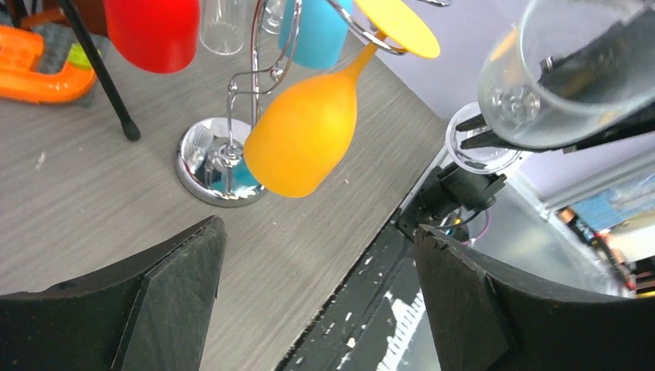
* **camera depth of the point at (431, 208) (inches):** 24.1
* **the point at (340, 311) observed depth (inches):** 18.5
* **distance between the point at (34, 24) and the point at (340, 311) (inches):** 20.8
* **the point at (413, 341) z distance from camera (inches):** 19.5
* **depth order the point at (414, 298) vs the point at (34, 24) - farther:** point at (414, 298)
